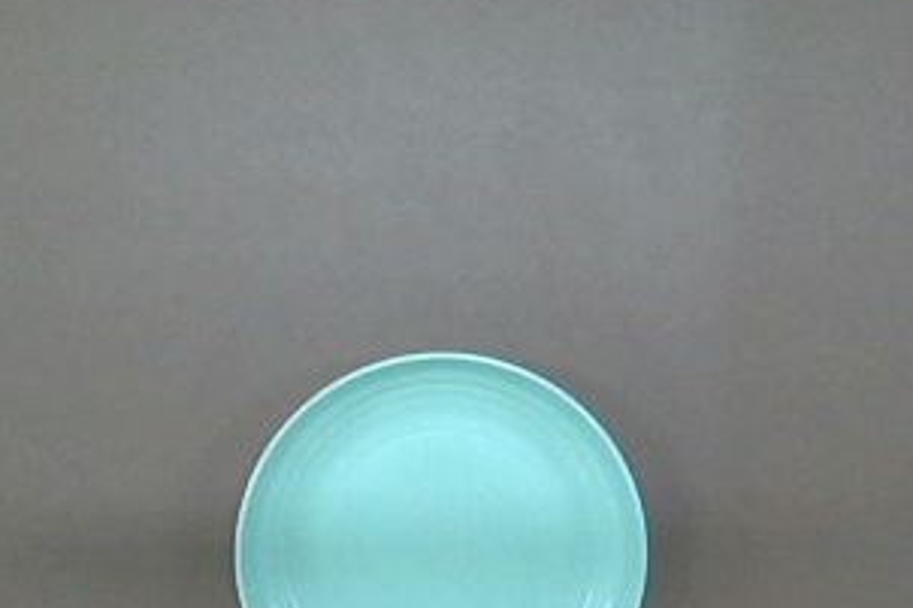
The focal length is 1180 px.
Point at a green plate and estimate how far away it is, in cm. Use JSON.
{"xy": [439, 530], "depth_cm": 58.6}
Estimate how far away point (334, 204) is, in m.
0.568
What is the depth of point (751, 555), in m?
0.593
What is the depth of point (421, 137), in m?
0.564
